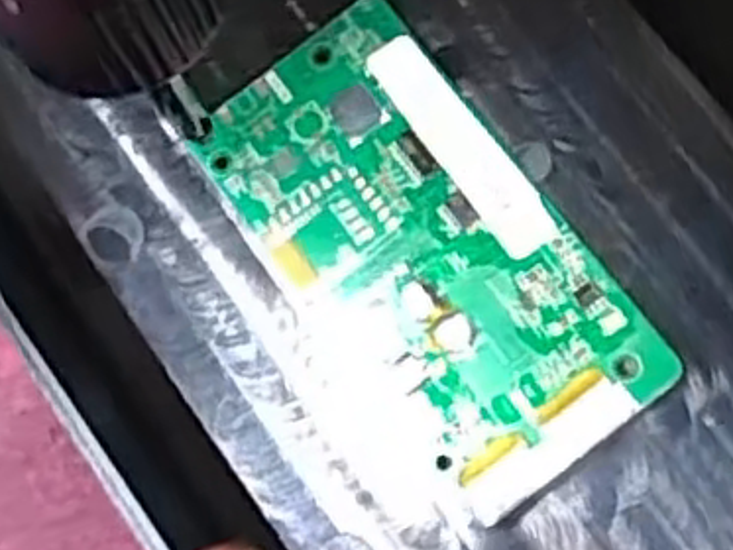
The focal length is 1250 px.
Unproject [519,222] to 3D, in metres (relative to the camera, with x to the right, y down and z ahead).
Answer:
(0.028, -0.010, 0.229)

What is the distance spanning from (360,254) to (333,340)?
0.056ft

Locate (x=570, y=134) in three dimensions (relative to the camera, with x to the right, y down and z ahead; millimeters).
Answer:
(40, -27, 239)

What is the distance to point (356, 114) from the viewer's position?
0.785 ft

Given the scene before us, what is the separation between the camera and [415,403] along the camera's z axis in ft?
0.756

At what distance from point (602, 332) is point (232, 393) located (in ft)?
0.233

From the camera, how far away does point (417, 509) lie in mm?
227

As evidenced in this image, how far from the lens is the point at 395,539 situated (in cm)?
22.8

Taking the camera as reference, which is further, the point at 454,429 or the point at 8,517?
the point at 8,517

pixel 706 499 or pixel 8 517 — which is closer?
pixel 706 499

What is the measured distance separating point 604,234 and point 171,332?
0.281ft

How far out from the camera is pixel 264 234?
24.0 cm

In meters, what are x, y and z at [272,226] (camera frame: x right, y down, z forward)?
(-0.018, -0.009, 0.239)

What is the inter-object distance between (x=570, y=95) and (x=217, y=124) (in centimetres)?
6.9

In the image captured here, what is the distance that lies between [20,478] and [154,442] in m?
0.026

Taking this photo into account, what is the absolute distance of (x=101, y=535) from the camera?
0.801 feet

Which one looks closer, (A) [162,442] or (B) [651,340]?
(B) [651,340]

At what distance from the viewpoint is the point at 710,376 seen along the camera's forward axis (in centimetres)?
22.7

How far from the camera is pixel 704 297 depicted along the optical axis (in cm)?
22.9

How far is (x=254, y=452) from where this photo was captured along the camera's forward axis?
237 mm

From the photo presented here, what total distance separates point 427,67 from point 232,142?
0.040m
